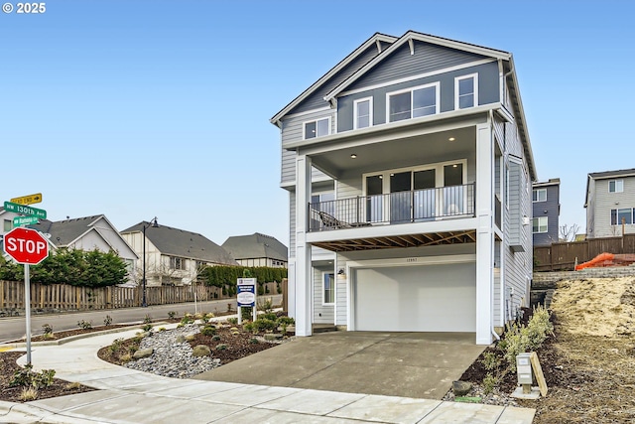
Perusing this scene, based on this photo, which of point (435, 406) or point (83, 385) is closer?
point (435, 406)

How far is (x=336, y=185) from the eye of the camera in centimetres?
1673

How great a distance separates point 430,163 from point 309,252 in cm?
478

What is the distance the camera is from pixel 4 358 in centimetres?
1209

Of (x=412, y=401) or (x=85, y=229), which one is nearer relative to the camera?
(x=412, y=401)

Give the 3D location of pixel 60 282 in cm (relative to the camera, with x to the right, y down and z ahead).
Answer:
(-1574, 431, 2927)

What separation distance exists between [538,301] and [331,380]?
15.6 metres

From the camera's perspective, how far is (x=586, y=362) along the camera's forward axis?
993 centimetres

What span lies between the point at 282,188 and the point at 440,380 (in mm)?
11315

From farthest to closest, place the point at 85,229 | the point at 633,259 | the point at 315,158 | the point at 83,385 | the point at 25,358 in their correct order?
the point at 85,229
the point at 633,259
the point at 315,158
the point at 25,358
the point at 83,385

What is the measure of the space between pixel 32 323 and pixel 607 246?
31.0m

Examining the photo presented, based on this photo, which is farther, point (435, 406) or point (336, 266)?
point (336, 266)

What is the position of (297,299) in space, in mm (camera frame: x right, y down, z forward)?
(-597, 2561, 14047)

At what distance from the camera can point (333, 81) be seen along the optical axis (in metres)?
18.3

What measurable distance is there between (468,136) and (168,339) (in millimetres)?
10536

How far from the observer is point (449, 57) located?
15.0 m

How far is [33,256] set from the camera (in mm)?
9930

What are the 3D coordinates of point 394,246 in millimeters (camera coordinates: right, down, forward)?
(2433, 1099, 15148)

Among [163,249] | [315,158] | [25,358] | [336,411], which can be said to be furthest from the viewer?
[163,249]

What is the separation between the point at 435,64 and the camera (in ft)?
50.0

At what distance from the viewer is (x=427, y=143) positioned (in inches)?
540

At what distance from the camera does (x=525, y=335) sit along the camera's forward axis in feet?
32.4

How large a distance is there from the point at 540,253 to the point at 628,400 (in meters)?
24.7
